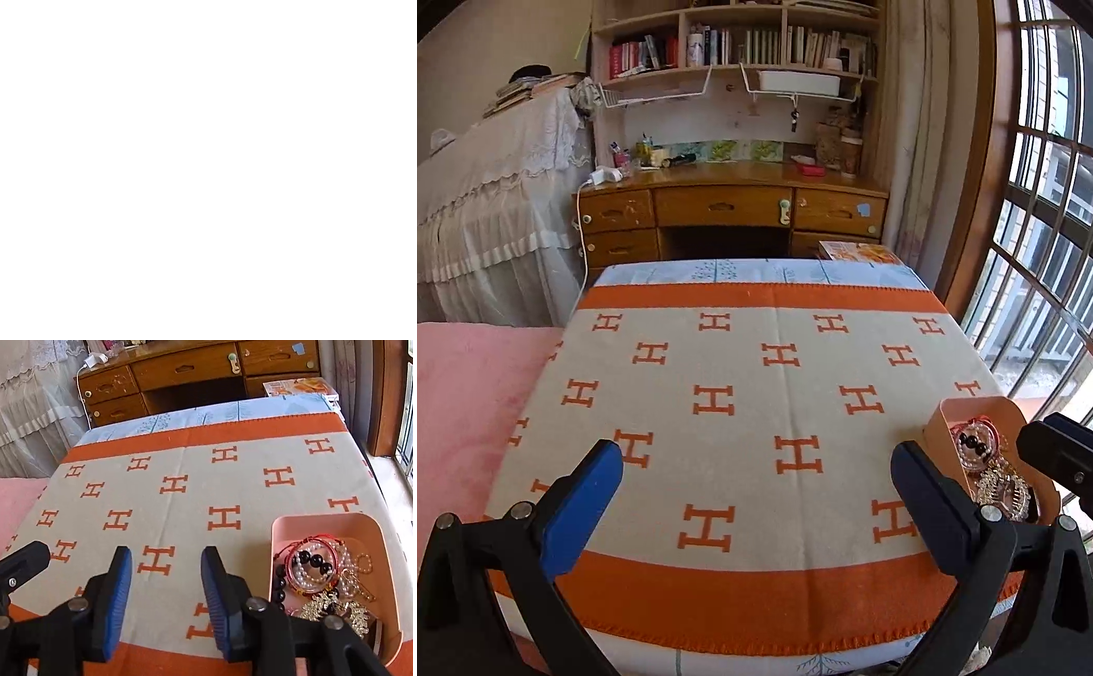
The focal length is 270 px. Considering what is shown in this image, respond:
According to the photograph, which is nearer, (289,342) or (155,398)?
(289,342)

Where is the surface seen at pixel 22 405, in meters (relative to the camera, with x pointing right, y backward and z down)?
(-1.053, -1.167, -0.585)

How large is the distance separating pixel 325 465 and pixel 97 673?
0.431m

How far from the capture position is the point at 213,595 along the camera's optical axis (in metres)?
0.096

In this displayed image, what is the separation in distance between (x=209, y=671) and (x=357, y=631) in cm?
14.8

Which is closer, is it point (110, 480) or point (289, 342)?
point (110, 480)

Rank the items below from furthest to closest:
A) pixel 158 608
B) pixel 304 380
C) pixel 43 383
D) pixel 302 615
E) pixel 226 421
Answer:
1. pixel 43 383
2. pixel 304 380
3. pixel 226 421
4. pixel 158 608
5. pixel 302 615

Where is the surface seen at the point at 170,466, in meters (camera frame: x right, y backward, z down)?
(-0.067, -0.485, -0.077)

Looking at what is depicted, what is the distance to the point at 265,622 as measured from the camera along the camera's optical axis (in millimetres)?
74

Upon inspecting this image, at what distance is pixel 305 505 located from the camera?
0.353 metres

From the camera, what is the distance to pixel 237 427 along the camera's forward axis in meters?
0.528

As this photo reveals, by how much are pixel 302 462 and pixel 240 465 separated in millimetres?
106

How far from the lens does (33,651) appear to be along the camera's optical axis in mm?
56

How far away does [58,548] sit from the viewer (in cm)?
39.4

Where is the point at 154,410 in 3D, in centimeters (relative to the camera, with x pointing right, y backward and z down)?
(-25.5, -125.7, -49.1)

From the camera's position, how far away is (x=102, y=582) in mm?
88

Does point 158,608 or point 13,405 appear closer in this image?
point 158,608

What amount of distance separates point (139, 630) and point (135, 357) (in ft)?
3.746

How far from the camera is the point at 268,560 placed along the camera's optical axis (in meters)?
0.310

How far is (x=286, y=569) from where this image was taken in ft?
0.896

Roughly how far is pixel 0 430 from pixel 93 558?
160.8 centimetres

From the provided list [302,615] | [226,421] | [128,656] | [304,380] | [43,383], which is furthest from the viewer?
[43,383]

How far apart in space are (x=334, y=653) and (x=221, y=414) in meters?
0.588
